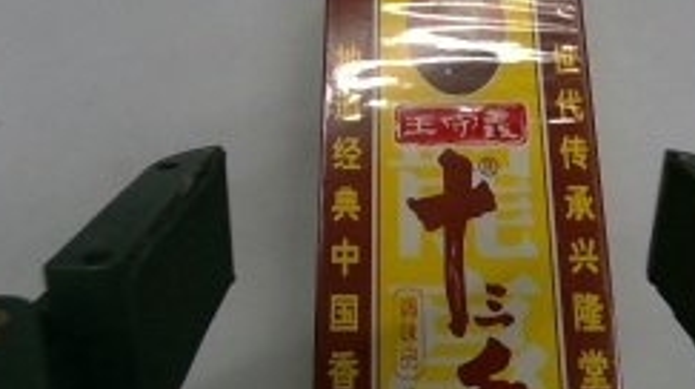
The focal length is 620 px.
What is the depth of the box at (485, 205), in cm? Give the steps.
True size ≈ 5.7 cm
Edges: (321, 205), (602, 205)
Apparent size = 602 − 321 = 281 px
Depth = focal length × true size / apparent size = 620 × 5.7 / 281 = 12.6 cm
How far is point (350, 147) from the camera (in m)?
0.132
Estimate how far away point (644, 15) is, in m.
0.168
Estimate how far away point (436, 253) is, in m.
0.124
